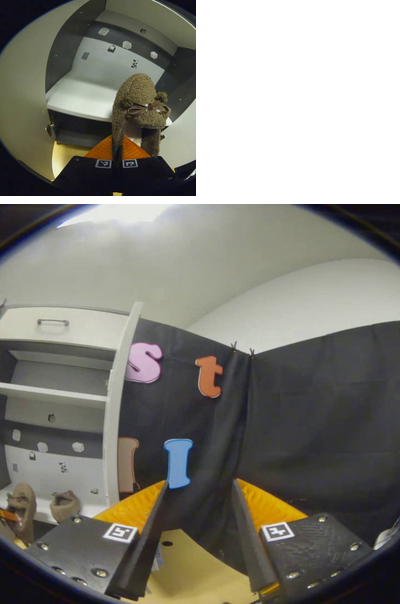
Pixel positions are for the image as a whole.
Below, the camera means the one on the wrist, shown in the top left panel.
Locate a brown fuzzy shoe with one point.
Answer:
[137,95]

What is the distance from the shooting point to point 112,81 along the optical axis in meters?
0.445

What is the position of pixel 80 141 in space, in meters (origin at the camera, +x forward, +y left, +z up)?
(0.359, 0.093, -0.226)

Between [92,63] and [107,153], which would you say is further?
[92,63]

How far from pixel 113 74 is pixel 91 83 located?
135 mm

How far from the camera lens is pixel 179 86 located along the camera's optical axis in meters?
0.271

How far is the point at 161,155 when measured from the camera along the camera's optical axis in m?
0.263

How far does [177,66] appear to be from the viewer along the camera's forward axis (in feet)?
0.910

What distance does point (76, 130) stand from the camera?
0.392m

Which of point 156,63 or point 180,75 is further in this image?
point 156,63

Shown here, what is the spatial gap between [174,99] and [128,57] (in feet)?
1.050

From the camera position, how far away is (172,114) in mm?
285

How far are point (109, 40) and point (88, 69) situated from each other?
0.188 meters

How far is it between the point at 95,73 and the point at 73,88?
0.596ft

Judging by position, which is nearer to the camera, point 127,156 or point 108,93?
point 127,156

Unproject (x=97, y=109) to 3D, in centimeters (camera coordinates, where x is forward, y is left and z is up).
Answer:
(23.9, 0.2, -3.7)

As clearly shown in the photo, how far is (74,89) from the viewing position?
28.4cm

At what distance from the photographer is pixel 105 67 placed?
1.311 ft
